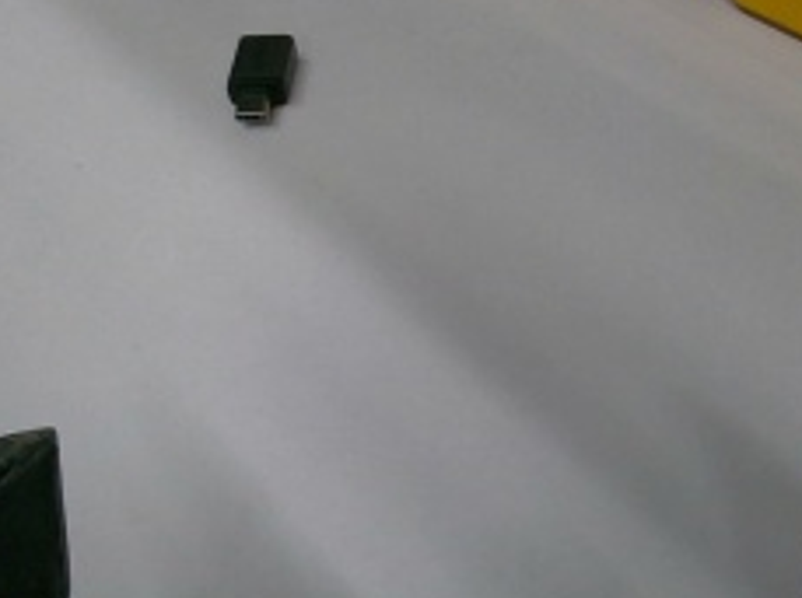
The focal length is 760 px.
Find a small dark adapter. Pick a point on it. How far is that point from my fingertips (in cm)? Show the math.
Where the fingertips would meet: at (419, 439), depth ≈ 11.2 cm
Small dark adapter: at (264, 64), depth ≈ 18.6 cm
Forward = object depth - fingertip depth = 18.6 - 11.2 = 7.4 cm
Right of the fingertips ≈ -3.2 cm
Down from the fingertips ≈ -8.7 cm
Straight-line distance = √(forward² + right² + down²) = √(7.4² + (-3.2)² + (-8.7)²) = 11.9 cm
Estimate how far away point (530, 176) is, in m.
0.170
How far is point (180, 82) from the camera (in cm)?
19.8
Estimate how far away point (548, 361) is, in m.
0.146
